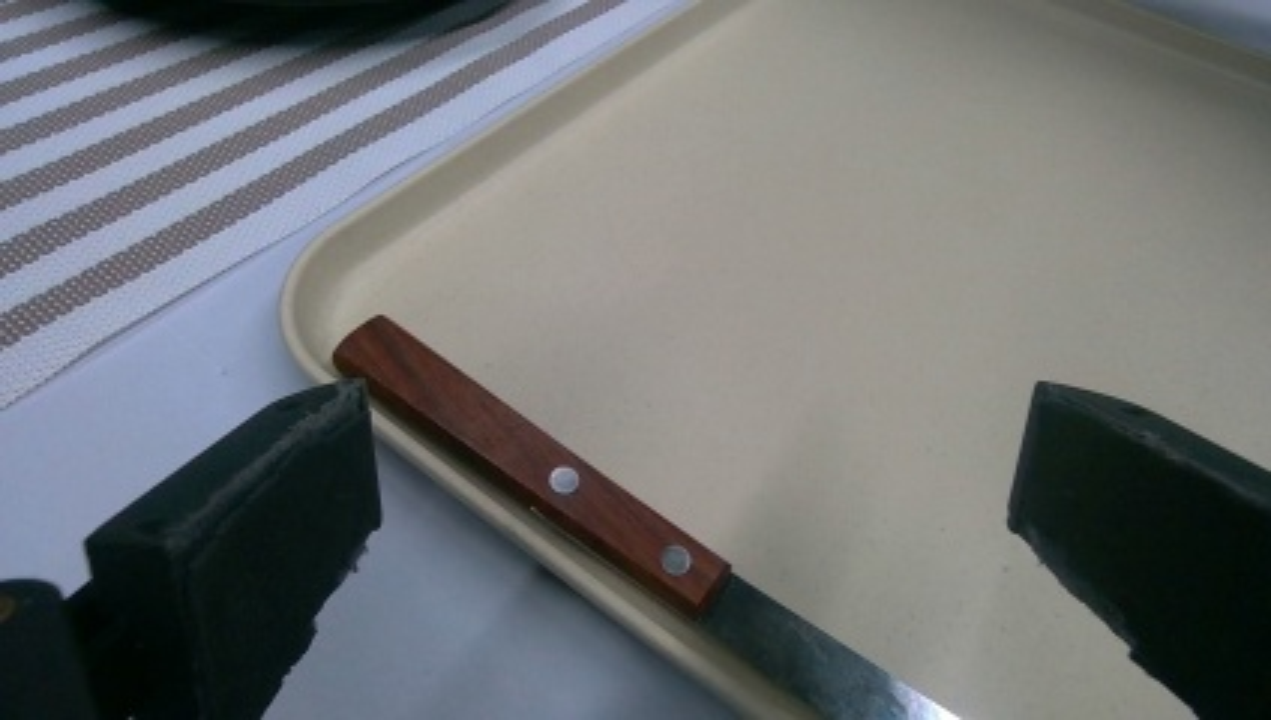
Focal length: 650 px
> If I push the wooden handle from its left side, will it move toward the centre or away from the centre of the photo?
toward the centre
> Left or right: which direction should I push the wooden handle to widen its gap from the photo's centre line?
left
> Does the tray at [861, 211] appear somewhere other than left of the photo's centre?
yes
